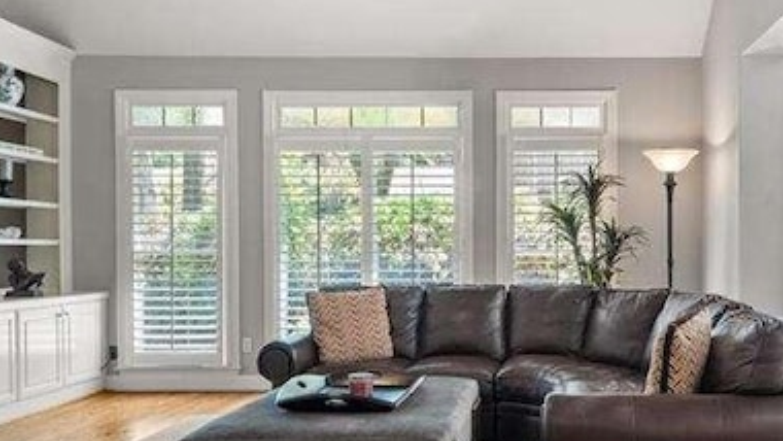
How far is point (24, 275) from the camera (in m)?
6.219
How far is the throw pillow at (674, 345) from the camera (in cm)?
334.4
